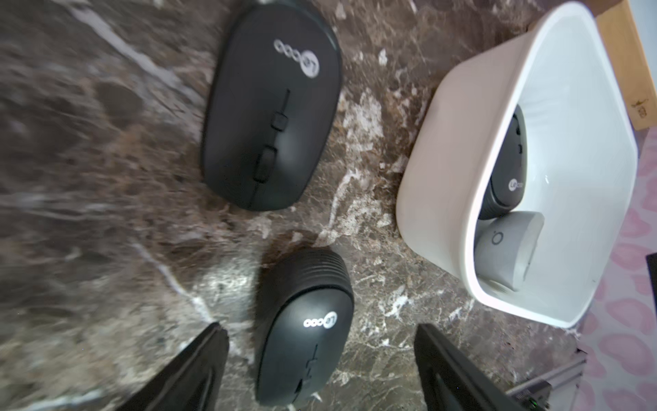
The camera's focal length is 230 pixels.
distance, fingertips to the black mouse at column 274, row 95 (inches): 3.8
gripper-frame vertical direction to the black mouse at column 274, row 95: up
